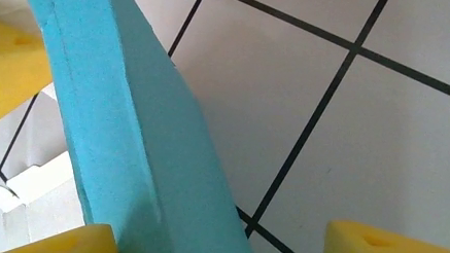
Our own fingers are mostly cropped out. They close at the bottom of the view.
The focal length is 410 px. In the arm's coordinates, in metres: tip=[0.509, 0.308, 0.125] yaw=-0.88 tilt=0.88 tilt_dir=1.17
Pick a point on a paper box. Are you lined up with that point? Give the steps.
Paper box: at (147, 142)
Going straight down, the gripper lands at: (334, 227)
Error right in the image ≈ -0.014 m
Error up in the image ≈ 0.024 m
Image right, in the arm's axes = (cos(yaw), sin(yaw)) = (cos(-0.88), sin(-0.88)) = (0.637, -0.771)
Image up, in the arm's axes = (-sin(yaw), cos(yaw)) = (0.771, 0.637)
Move = error right × image right + error up × image up = -0.014 × (0.637, -0.771) + 0.024 × (0.771, 0.637) = (0.010, 0.026) m
Target = tip + move = (0.509, 0.308) + (0.010, 0.026) = (0.519, 0.334) m
Distance to move = √(0.010² + 0.026²) = 0.028 m
Lined up (within 0.02 m)? 0.028 ≥ 0.02, so no
